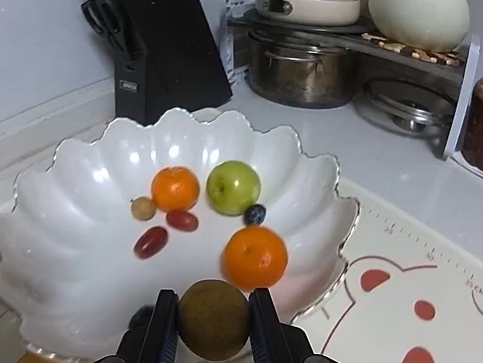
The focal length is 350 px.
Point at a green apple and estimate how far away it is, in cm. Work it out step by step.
Position in the image: (234, 185)
Edge pixels: (211, 204), (254, 170)
Span in pixels = sqrt((254 - 211)^2 + (204 - 170)^2) = 55 px
Physical span ≈ 4.9 cm
Distance from the camera = focal length * physical span / span in pixels = 350 * 4.9 / 55 = 31.2 cm
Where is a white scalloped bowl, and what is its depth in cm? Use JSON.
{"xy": [68, 271], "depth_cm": 27.2}
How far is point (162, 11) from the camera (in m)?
0.38
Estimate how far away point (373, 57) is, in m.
0.53
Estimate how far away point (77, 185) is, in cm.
32.6
